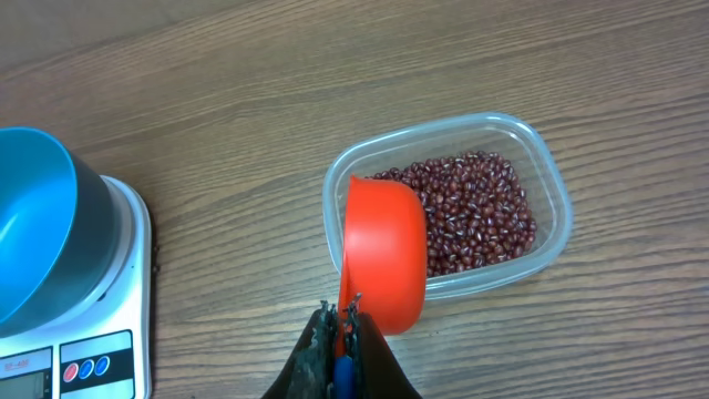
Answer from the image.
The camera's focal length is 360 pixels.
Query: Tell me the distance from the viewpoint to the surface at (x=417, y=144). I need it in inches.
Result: 10.6in
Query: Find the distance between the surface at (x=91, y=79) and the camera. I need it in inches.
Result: 17.7in
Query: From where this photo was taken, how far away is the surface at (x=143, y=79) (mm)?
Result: 435mm
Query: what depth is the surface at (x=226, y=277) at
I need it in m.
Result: 0.326m
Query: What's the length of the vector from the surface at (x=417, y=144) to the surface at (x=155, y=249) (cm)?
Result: 26.7cm
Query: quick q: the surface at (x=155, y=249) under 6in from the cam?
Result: no
